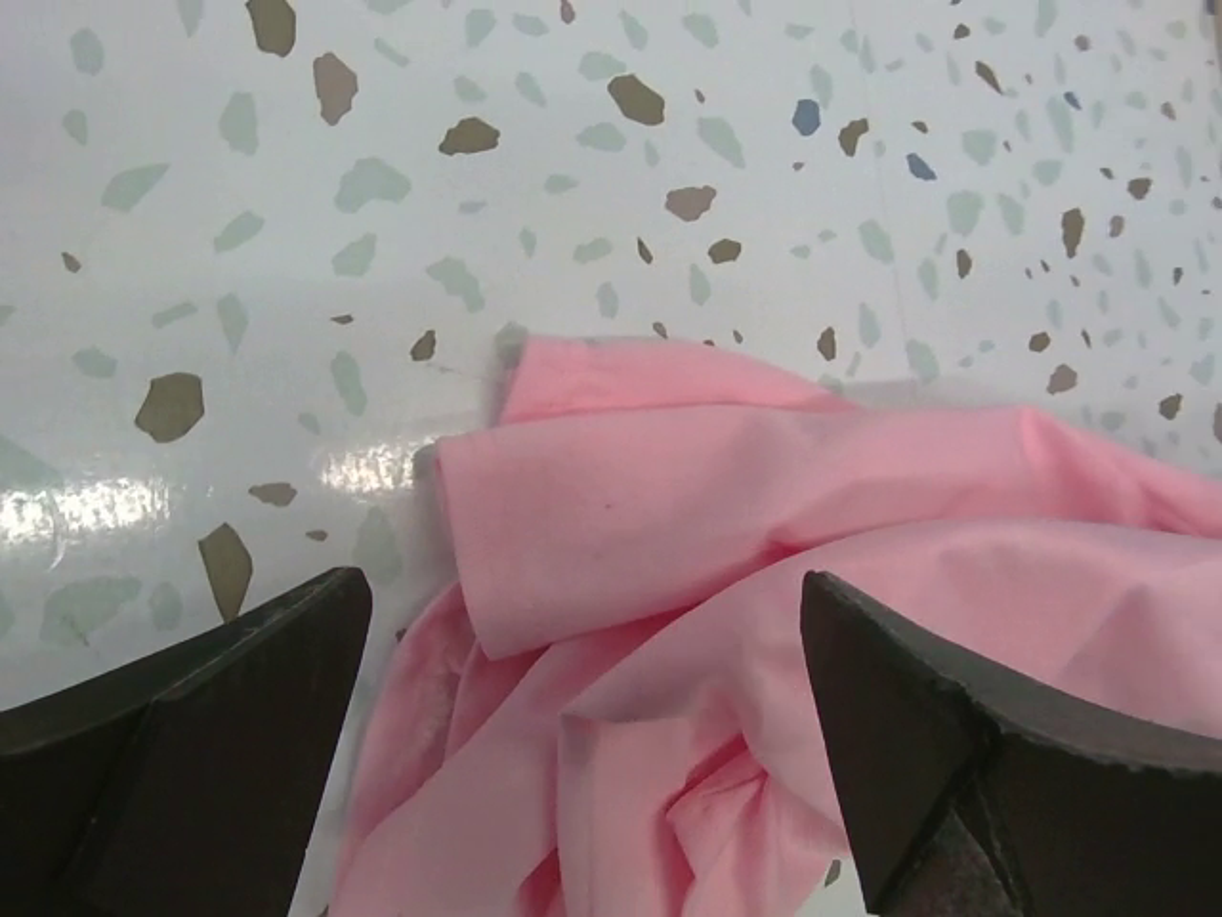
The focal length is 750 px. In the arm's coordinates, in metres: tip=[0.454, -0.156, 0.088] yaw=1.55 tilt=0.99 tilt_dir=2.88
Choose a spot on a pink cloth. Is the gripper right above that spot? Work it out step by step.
Pink cloth: pixel (596, 746)
Where the gripper would land: (512, 575)
Gap right in the image ≈ 0.015 m
Gap up in the image ≈ -0.040 m
Image right, in the arm's axes = (cos(yaw), sin(yaw)) = (cos(1.55), sin(1.55)) = (0.021, 1.000)
Image up, in the arm's axes = (-sin(yaw), cos(yaw)) = (-1.000, 0.021)
Move = gap right · image right + gap up · image up = 0.015 · (0.021, 1.000) + (-0.040) · (-1.000, 0.021) = (0.040, 0.014) m
New position = tip + move = (0.454, -0.156) + (0.040, 0.014) = (0.494, -0.142) m
Distance to move = √(0.040² + 0.014²) = 0.042 m
Lined up (within 0.02 m)? 0.042 ≥ 0.02, so no
